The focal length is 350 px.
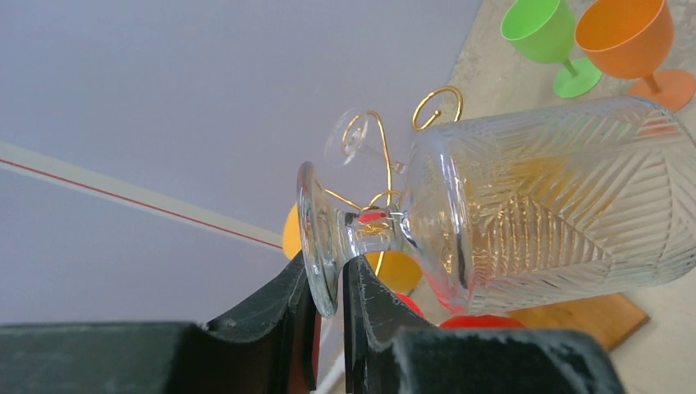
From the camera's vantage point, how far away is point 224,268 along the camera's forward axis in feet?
2.068

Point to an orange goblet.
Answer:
(628, 37)

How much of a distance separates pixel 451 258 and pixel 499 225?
1.6 centimetres

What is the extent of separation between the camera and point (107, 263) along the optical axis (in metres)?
0.538

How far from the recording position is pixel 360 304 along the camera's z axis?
0.292ft

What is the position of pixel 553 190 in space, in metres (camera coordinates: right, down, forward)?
(0.052, -0.003, 0.091)

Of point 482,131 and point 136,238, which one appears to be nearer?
point 482,131

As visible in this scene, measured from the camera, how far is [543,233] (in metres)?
0.092

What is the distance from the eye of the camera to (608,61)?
15.72 inches

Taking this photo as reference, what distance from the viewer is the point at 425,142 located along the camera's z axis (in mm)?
106

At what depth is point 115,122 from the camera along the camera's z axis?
0.517 m

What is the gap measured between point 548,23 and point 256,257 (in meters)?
0.587

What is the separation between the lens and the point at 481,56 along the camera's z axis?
76.8cm

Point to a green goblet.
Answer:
[542, 33]

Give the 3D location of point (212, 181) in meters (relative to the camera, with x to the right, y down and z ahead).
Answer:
(-0.240, -0.031, 0.598)

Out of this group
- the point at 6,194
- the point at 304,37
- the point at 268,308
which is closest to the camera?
the point at 268,308

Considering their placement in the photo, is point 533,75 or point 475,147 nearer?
point 475,147

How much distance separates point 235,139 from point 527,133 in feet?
1.880

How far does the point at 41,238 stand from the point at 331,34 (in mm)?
567
